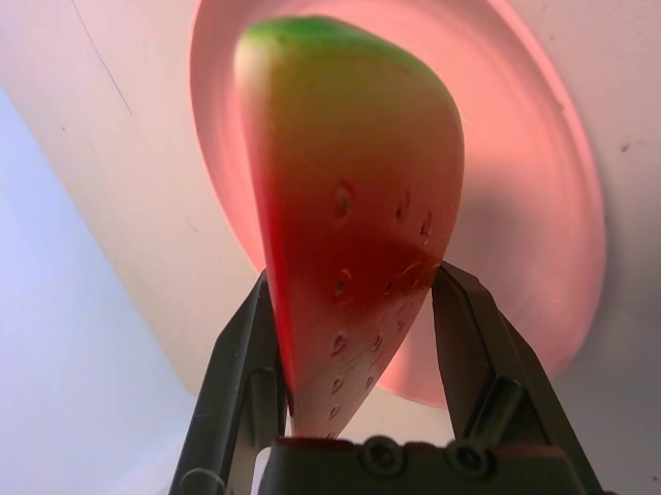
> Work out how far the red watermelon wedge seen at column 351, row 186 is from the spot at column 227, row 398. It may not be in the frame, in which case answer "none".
about 4.6 cm
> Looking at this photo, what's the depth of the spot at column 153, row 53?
about 24.2 cm
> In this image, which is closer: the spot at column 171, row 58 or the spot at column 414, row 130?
the spot at column 414, row 130
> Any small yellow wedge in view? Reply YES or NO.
NO
